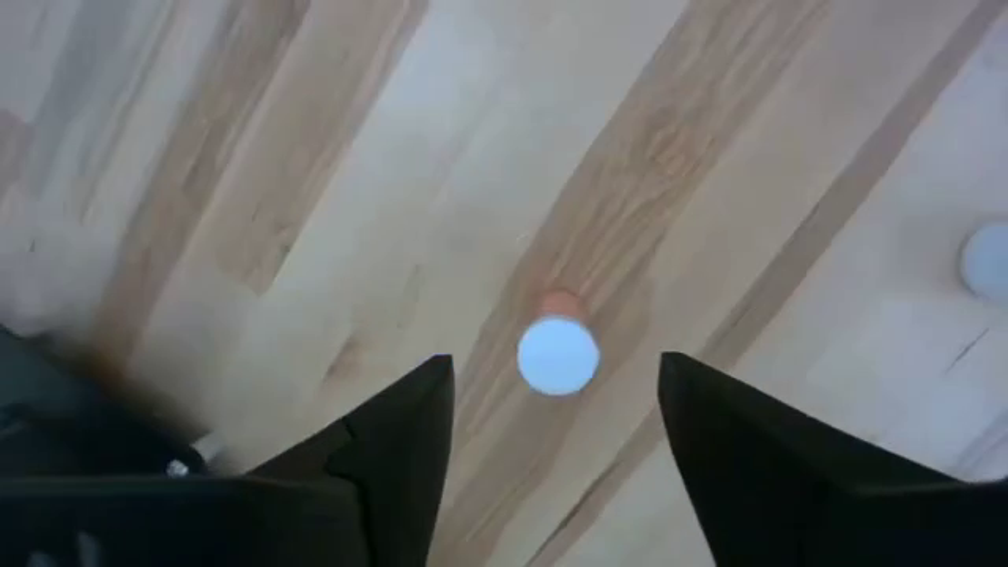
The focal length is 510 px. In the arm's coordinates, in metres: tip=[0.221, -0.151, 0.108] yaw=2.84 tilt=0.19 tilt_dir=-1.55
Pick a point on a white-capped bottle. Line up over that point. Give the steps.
White-capped bottle: at (558, 352)
Where the gripper would land: (551, 316)
Gap right in the image ≈ 0.001 m
Gap up in the image ≈ -0.011 m
Image right, in the arm's axes = (cos(yaw), sin(yaw)) = (cos(2.84), sin(2.84)) = (-0.955, 0.297)
Image up, in the arm's axes = (-sin(yaw), cos(yaw)) = (-0.297, -0.955)
Move = gap right × image right + gap up × image up = 0.001 × (-0.955, 0.297) + (-0.011) × (-0.297, -0.955) = (0.002, 0.011) m
New position = tip + move = (0.221, -0.151) + (0.002, 0.011) = (0.223, -0.140) m
Distance to move = √(0.002² + 0.011²) = 0.011 m
Already lined up (within 0.02 m)? 0.011 < 0.02, so yes
